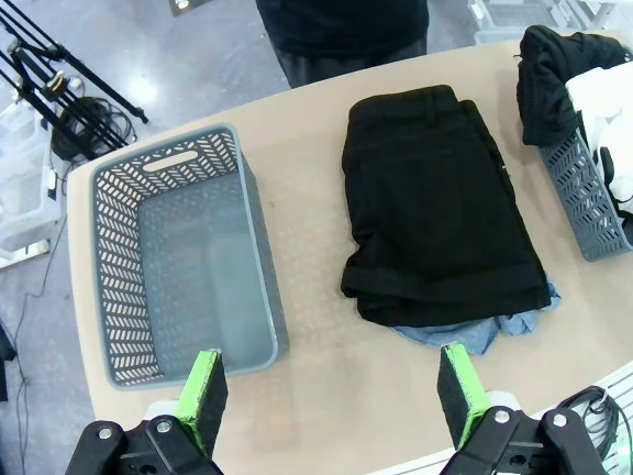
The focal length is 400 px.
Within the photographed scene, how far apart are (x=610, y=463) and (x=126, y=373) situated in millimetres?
871

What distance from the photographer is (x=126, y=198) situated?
56.4 centimetres

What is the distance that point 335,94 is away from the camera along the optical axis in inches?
24.24

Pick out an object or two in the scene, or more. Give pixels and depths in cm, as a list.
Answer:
- black garment (554, 68): 43.9 cm

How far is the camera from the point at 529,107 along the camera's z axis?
18.54 inches

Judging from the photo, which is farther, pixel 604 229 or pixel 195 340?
pixel 195 340

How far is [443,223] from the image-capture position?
475mm

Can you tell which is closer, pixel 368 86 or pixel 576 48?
pixel 576 48

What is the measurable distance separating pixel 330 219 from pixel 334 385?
231 millimetres

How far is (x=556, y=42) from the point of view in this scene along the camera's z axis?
43.5 cm

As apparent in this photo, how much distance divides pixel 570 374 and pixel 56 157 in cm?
215.8

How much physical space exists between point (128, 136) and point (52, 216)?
1.702 ft

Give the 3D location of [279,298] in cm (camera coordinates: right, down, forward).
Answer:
(-4.9, 8.1, 52.5)

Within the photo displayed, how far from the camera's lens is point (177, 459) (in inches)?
3.08

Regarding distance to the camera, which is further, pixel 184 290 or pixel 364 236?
pixel 184 290

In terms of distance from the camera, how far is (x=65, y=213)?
5.236 feet

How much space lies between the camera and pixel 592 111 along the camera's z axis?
1.415ft

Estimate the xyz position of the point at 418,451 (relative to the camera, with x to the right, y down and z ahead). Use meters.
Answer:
(0.137, 0.291, 0.474)
